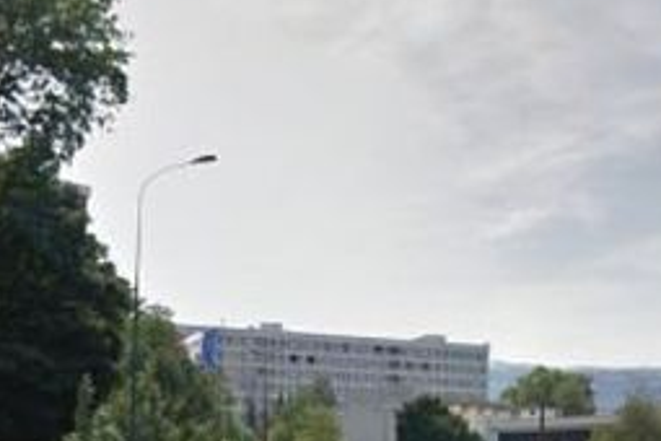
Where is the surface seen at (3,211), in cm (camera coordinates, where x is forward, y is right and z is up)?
(4874, -1049, 29)

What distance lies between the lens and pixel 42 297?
5223 cm

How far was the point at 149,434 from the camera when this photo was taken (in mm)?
49015

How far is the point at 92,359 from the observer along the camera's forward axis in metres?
51.9

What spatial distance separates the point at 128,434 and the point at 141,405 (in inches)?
297

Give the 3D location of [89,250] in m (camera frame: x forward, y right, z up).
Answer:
(54.91, -8.73, -1.08)

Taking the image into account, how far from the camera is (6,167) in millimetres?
41064

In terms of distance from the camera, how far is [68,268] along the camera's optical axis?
173 feet

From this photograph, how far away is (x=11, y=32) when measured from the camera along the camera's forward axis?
1495 inches

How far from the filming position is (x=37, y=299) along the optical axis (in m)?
52.2

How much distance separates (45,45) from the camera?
126 feet

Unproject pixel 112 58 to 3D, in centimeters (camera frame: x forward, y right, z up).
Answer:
(4008, -571, 423)

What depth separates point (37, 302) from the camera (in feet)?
171
